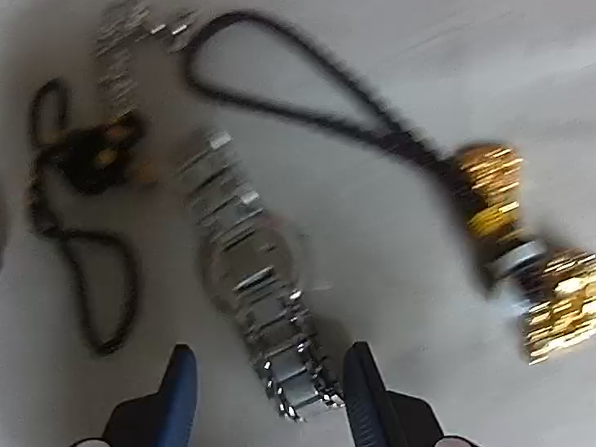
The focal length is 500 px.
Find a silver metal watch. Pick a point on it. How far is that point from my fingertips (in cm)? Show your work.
Where the fingertips would meet: at (272, 366), depth: about 12.9 cm
Silver metal watch: at (247, 252), depth: about 13.9 cm
Ahead = object depth - fingertip depth = 13.9 - 12.9 = 1.0 cm
Right of the fingertips: about -0.7 cm
Down from the fingertips: about -3.0 cm
Distance = sqrt(ahead^2 + right^2 + down^2) = sqrt(1.0^2 + (-0.7)^2 + (-3.0)^2) = 3.2 cm
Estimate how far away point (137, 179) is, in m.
0.17
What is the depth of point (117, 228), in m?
0.17
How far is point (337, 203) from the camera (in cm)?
14.0
